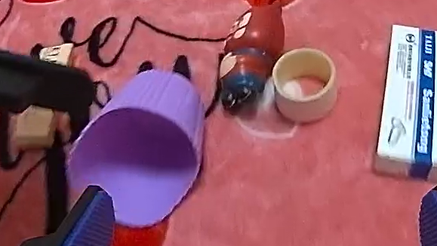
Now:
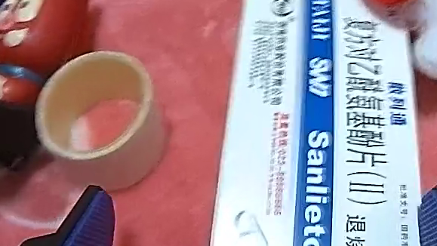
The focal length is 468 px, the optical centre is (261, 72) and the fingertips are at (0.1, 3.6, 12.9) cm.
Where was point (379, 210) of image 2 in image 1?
out of view
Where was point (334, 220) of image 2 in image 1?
[434, 124]
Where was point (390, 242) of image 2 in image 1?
out of view
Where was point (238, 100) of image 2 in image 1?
[390, 76]
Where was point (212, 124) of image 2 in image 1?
[373, 88]
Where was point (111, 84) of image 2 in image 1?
[312, 65]
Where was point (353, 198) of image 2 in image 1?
out of view
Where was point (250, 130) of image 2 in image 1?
[396, 88]
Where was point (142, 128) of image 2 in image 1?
[331, 88]
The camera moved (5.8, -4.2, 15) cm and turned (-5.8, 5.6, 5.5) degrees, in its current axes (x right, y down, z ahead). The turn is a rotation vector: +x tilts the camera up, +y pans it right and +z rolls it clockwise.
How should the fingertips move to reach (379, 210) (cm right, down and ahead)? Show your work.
Same point in image 1: out of view, so can't triangulate
Depth ≈ 11.5 cm
Right of the camera ≈ 3.1 cm
Down from the camera ≈ 3.6 cm
From the fingertips = (right, down, depth) - fingertips = (3.1, 3.6, 11.5) - (0.1, 3.6, 12.9) = (3.0, 0.0, -1.4) cm
Between the fingers? maybe
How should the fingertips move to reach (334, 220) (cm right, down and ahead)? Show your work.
Same point in image 1: (434, 124)
Lens distortion: large, but it has little effect on this depth
With the camera's turn undone = (434, 124) rotated by (5.8, -5.6, -5.5) degrees = (385, 62)
Parallax in y = 62 - 220 = -158 px
Pixels from centre = 62 - 72 = -10 px
Depth = (focal length * move down - pixels from centre * move ahead) / parallax = (468 * (-4.2) - (-10) * 15) / (-158) = (-1965.6 - (-150)) / (-158) = -1815.6 / (-158) = 11.5 cm
Right of the camera ≈ 1.9 cm
Down from the camera ≈ 3.8 cm
From the fingertips = (right, down, depth) - fingertips = (1.9, 3.8, 11.5) - (0.1, 3.6, 12.9) = (1.8, 0.2, -1.4) cm
Between the fingers? yes
